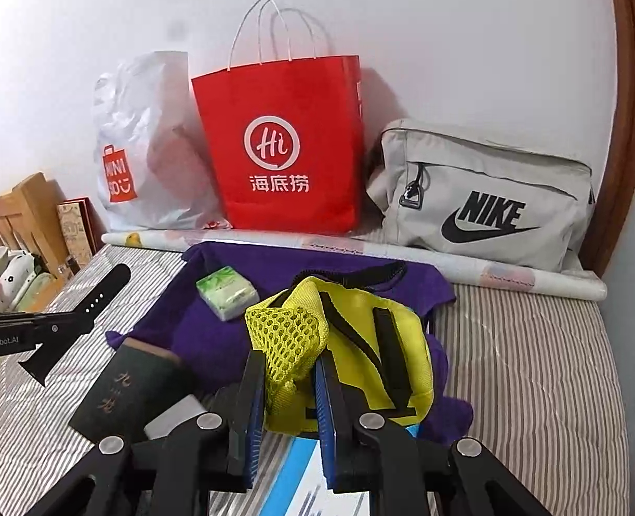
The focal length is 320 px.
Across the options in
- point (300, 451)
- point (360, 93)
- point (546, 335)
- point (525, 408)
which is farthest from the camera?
point (360, 93)

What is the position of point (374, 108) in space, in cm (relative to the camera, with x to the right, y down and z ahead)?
(9.7, -24.7, 48.6)

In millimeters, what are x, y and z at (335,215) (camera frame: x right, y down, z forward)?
(28, -65, 488)

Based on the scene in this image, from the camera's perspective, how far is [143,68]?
38.4cm

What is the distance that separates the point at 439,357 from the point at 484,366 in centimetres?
7.9

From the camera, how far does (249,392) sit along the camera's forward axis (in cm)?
8.5

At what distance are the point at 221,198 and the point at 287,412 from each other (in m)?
0.511

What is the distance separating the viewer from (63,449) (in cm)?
22.9

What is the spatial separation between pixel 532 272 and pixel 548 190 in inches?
4.56

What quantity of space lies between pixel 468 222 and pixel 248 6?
48.6 cm

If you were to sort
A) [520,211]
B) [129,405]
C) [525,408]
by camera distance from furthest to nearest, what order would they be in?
[520,211] → [525,408] → [129,405]

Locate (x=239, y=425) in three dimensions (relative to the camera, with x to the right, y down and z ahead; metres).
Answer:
(-0.019, 0.042, 0.071)

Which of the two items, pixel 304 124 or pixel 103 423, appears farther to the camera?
pixel 304 124

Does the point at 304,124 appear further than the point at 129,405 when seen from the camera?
Yes

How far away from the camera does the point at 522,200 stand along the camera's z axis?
0.360 meters

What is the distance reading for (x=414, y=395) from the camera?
135 millimetres

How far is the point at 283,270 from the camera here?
0.433m

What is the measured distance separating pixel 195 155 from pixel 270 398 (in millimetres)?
502

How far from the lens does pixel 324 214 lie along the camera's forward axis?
0.492m

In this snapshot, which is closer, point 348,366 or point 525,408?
point 348,366

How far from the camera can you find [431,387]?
13.6 cm

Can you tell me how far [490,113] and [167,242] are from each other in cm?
58.6

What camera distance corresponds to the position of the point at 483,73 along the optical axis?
0.399 m
